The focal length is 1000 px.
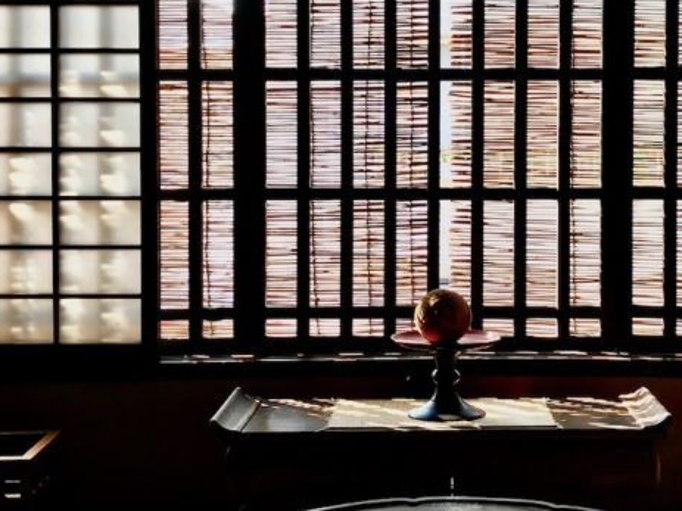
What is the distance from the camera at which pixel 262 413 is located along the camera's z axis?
3955mm

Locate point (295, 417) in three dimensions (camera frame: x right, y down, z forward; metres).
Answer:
(-0.17, 0.61, 3.88)

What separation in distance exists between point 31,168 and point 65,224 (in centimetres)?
28

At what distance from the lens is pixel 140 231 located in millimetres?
4411

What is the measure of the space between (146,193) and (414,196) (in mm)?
1149

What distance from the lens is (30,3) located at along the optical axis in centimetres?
433

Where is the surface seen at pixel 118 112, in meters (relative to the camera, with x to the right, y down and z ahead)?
(-0.94, -0.62, 4.37)

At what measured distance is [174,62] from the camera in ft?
14.4

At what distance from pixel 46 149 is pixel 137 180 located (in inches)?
15.7

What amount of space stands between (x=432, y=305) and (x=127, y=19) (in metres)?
1.83

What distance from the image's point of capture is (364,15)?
171 inches

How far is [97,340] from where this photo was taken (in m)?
4.47

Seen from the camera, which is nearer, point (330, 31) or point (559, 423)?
point (559, 423)

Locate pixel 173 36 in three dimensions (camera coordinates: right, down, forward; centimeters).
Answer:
(-72, -96, 439)

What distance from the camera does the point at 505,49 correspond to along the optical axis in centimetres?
429

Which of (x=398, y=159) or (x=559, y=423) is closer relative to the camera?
(x=559, y=423)

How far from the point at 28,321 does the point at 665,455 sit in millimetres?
2798

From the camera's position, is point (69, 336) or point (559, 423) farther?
point (69, 336)

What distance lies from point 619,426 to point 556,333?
819 mm

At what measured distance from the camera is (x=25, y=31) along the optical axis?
4.37 m

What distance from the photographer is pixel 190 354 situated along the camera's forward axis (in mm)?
4499
